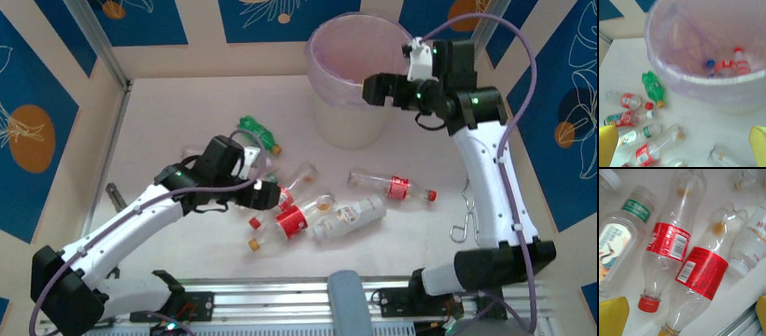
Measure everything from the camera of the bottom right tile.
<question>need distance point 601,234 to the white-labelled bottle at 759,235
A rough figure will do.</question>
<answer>255 mm</answer>
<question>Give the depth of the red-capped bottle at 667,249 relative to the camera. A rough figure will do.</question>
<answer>192 mm</answer>
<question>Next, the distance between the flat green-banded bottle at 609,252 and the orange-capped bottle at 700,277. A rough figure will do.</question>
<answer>123 mm</answer>
